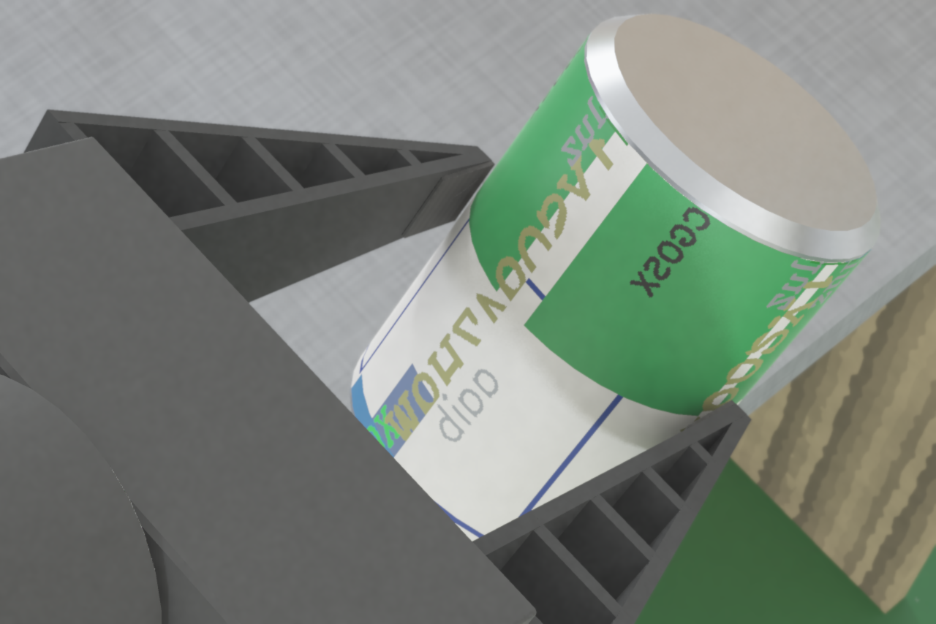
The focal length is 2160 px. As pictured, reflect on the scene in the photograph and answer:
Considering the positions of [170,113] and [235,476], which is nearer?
[235,476]

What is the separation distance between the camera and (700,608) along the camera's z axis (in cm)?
150.7

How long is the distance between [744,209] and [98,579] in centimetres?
17.2

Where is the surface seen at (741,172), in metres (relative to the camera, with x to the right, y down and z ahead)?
(0.055, -0.028, 0.432)

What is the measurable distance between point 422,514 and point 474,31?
580 mm

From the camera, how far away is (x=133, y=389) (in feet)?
1.088

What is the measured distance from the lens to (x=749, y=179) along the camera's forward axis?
43.1 centimetres

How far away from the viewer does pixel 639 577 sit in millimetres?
387

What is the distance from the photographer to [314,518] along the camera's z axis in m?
0.332

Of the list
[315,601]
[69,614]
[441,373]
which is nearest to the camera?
[69,614]

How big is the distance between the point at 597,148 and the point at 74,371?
0.141m

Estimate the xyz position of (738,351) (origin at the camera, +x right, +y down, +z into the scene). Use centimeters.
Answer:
(5.6, 0.8, 44.6)

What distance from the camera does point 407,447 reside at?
1.551ft

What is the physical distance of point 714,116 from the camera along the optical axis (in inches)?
17.46

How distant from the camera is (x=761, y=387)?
2.754 ft

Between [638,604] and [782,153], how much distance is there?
11.4 centimetres

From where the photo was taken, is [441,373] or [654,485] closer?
[654,485]
